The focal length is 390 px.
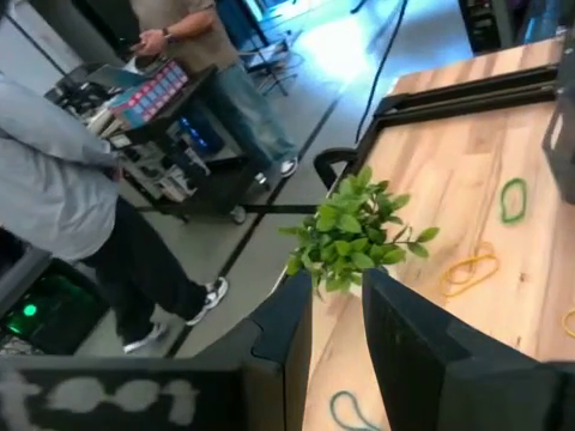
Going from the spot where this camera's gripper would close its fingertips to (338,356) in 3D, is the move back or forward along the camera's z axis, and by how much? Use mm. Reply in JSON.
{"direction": "forward", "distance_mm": 363}

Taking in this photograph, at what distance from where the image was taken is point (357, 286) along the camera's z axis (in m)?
0.495

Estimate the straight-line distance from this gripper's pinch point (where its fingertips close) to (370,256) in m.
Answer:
0.307

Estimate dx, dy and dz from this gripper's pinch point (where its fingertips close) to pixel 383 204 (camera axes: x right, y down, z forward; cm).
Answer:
(9.8, -3.3, 33.9)

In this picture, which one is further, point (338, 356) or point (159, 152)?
point (159, 152)

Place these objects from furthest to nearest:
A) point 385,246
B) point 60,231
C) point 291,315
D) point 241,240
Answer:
point 241,240, point 60,231, point 385,246, point 291,315

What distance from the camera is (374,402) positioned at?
409 millimetres

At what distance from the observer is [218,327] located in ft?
6.436

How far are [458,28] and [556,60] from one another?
8.710 feet

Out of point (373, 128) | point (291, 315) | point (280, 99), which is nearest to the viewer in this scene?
point (291, 315)

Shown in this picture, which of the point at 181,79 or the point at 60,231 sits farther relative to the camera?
the point at 181,79

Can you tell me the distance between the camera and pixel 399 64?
9.734ft

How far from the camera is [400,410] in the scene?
0.075 metres

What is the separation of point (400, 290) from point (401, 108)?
0.747 metres

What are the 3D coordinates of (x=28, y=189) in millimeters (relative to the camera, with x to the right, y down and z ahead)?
(-819, -81, 1256)

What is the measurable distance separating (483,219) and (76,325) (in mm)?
2698

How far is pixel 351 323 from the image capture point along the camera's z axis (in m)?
0.495

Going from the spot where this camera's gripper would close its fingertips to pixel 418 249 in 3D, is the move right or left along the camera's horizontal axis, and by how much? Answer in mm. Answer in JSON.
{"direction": "right", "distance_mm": 129}

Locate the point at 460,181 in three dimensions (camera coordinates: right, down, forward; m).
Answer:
(0.256, -0.050, 0.563)

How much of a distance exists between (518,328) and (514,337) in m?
0.011

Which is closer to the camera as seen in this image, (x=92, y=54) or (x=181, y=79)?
(x=181, y=79)

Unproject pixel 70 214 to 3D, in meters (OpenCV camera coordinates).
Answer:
(-0.743, -0.002, 1.354)

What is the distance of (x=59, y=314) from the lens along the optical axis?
97.23 inches

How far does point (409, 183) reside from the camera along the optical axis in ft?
2.033

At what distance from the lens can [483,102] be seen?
0.638 metres

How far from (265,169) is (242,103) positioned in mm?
483

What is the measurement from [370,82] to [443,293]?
9.342 ft
